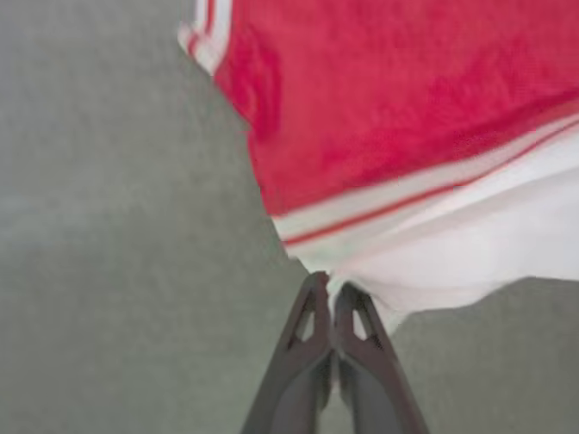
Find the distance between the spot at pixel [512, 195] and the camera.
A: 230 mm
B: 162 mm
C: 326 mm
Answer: B
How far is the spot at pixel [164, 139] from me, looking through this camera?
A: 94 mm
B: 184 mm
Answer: B
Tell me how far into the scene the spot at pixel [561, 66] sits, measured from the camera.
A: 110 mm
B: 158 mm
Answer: B
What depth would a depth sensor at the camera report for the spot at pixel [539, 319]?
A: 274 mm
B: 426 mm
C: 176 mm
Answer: C
